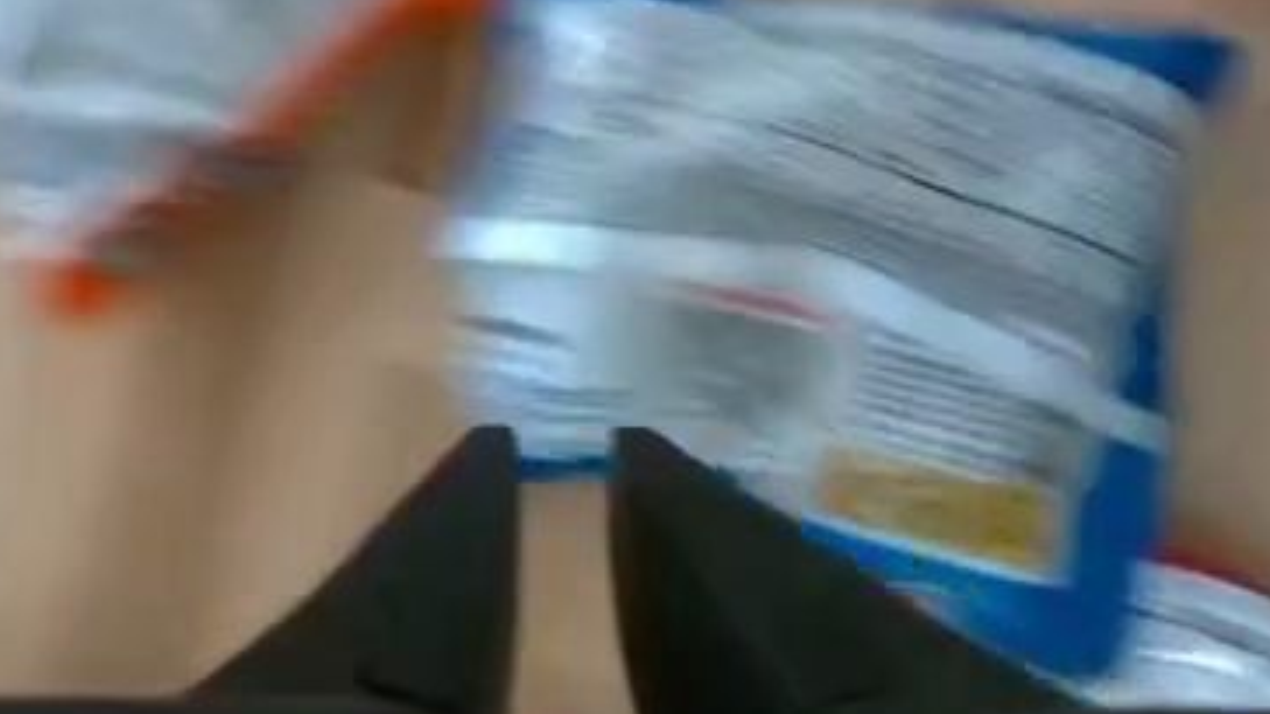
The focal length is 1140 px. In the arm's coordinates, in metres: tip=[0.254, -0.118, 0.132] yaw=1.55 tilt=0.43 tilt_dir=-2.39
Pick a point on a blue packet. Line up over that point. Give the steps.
Blue packet: pixel (851, 348)
Spot straight below the gripper: (702, 364)
Offset right in the image ≈ 0.026 m
Offset up in the image ≈ 0.004 m
Image right, in the arm's axes = (cos(yaw), sin(yaw)) = (cos(1.55), sin(1.55)) = (0.021, 1.000)
Image up, in the arm's axes = (-sin(yaw), cos(yaw)) = (-1.000, 0.021)
Move = offset right × image right + offset up × image up = 0.026 × (0.021, 1.000) + 0.004 × (-1.000, 0.021) = (-0.003, 0.026) m
Target = tip + move = (0.254, -0.118) + (-0.003, 0.026) = (0.251, -0.092) m
Distance to move = √((-0.003)² + 0.026²) = 0.026 m
Already lined up (within 0.02 m)? 0.026 ≥ 0.02, so no
